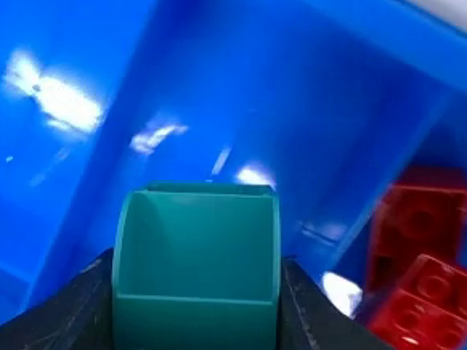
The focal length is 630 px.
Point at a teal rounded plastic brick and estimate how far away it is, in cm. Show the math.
Location: (198, 248)
Edges: (112, 272), (279, 280)
Apparent span = sqrt((279 - 112)^2 + (280 - 272)^2) = 167 px
Real span ≈ 3.3 cm
Depth = focal length * real span / apparent span = 630 * 3.3 / 167 = 12.4 cm
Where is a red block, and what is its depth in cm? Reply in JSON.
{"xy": [440, 304], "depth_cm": 21.5}
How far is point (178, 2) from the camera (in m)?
0.211
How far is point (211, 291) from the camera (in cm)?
12.7
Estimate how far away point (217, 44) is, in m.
0.232
